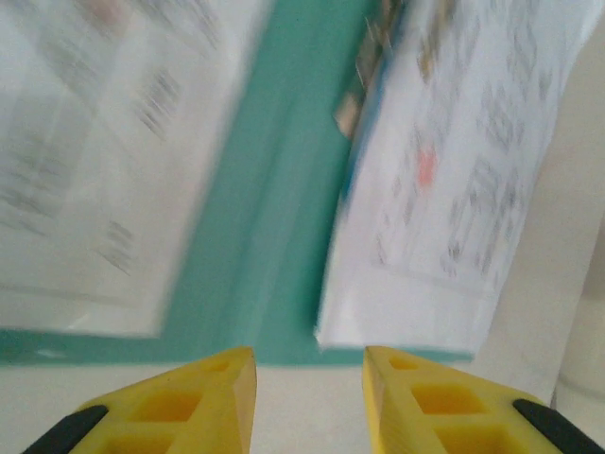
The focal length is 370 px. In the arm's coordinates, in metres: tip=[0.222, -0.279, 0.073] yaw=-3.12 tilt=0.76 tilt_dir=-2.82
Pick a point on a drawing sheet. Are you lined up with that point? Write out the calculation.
Drawing sheet: pixel (458, 120)
Going straight down, the gripper lands at: (206, 298)
Gap right in the picture ≈ 0.161 m
Gap up in the picture ≈ 0.063 m
Picture right, in the arm's axes = (cos(yaw), sin(yaw)) = (cos(-3.12), sin(-3.12)) = (-1.000, -0.022)
Picture up, in the arm's axes = (-sin(yaw), cos(yaw)) = (0.022, -1.000)
Move = gap right × picture right + gap up × picture up = 0.161 × (-1.000, -0.022) + 0.063 × (0.022, -1.000) = (-0.160, -0.067) m
Goal = tip + move = (0.222, -0.279) + (-0.160, -0.067) = (0.062, -0.346) m
Length of the move = √((-0.160)² + (-0.067)²) = 0.173 m
Lined up (within 0.02 m)? 0.173 ≥ 0.02, so no
